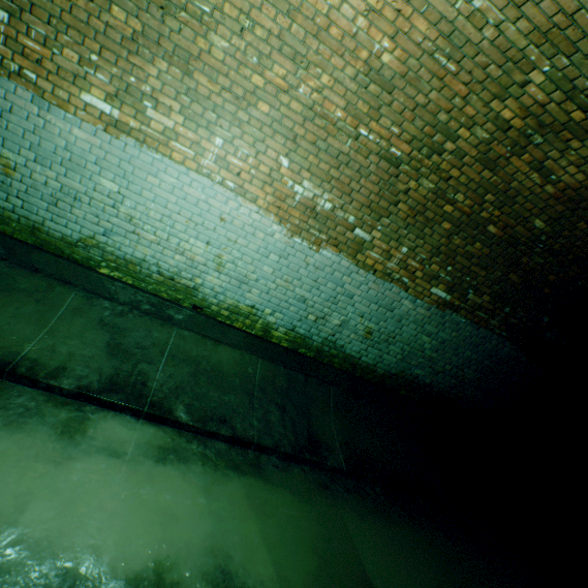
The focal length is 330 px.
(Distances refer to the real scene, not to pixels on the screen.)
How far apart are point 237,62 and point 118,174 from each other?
5.84 feet

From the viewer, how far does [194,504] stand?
279 cm

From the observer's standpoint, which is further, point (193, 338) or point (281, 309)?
point (281, 309)

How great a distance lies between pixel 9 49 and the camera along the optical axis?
325 cm

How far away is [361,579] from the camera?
117 inches

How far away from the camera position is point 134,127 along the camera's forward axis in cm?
367

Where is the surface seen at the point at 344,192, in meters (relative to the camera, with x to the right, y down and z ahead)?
(0.64, -1.28, 4.27)

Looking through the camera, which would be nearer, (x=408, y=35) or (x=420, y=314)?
(x=408, y=35)

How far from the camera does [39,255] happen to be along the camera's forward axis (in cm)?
386

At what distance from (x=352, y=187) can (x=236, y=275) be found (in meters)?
1.89

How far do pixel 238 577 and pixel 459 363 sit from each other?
186 inches

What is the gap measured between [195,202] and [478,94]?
322cm

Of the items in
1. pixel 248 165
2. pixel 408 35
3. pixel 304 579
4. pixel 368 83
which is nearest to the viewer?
pixel 304 579

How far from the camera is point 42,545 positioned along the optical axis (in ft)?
6.65

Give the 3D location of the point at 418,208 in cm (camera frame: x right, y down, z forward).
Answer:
(163, -112, 445)

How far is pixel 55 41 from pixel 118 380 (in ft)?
11.3

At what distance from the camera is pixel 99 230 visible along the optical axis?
3984 mm

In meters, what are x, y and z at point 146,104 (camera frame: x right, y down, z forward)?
(-1.60, -2.03, 3.60)

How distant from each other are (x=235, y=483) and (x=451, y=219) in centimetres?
417

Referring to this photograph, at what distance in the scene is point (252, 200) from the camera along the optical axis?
4163 millimetres

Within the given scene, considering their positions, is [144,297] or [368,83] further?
[144,297]

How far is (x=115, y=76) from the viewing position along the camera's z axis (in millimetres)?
3459

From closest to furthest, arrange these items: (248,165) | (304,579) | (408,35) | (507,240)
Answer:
(304,579) → (408,35) → (248,165) → (507,240)
